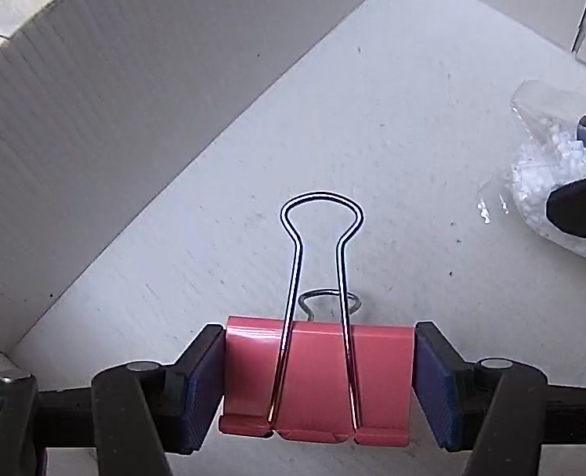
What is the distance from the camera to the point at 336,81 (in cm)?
25.1

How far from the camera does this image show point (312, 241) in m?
0.223

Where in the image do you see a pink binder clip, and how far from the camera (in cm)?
(318, 373), 13.4 cm

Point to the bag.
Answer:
(553, 170)

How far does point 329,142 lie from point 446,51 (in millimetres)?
72

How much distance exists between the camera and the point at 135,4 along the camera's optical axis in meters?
0.171

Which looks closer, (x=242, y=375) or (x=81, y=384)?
(x=242, y=375)

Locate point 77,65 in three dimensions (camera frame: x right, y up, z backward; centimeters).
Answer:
(-6.8, 5.3, -16.9)

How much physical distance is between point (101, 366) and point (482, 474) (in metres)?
0.177

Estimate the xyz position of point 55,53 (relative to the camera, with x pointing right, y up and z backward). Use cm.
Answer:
(-7.2, 5.4, -16.0)

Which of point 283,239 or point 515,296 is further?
point 283,239

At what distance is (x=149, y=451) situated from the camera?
0.075 metres

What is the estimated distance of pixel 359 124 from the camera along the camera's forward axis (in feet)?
0.791

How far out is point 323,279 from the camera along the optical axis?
21.6 centimetres

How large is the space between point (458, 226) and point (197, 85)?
0.113m

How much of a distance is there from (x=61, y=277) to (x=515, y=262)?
0.175m

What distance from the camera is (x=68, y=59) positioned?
0.165 m

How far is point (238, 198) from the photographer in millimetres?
235

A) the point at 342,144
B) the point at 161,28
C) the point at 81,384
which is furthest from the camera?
the point at 342,144
